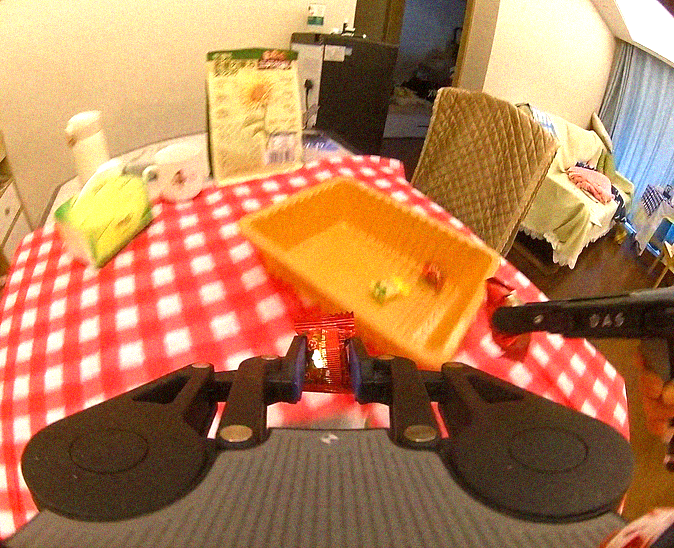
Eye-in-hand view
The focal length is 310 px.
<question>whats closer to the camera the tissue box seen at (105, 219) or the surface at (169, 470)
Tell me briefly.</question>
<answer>The surface at (169, 470) is nearer the lens.</answer>
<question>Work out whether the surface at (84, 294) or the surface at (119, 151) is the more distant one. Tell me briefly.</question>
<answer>The more distant is the surface at (119, 151).</answer>
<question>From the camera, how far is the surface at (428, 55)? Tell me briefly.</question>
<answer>Roughly 338.4cm.</answer>
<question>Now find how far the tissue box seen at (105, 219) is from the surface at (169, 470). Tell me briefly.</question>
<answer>I get 42.7cm.</answer>
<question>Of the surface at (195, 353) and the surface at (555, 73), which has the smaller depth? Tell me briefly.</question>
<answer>That would be the surface at (195, 353).</answer>
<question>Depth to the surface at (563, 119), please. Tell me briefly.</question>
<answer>192.0cm from the camera.</answer>
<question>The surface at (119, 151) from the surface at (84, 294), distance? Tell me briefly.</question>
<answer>Around 93.5cm.</answer>
